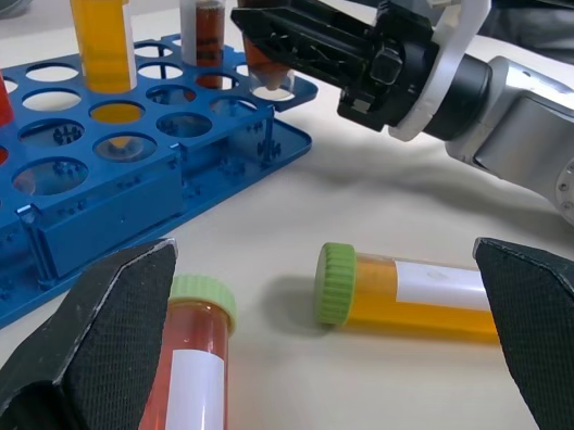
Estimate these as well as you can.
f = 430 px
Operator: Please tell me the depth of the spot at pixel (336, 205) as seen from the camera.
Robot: 25 cm
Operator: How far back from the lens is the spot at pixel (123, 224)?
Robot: 20 cm
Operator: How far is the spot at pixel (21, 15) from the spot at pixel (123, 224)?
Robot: 41 cm
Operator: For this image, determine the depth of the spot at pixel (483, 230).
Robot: 25 cm
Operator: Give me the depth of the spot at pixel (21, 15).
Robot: 47 cm
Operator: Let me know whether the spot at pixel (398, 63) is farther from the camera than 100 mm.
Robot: Yes
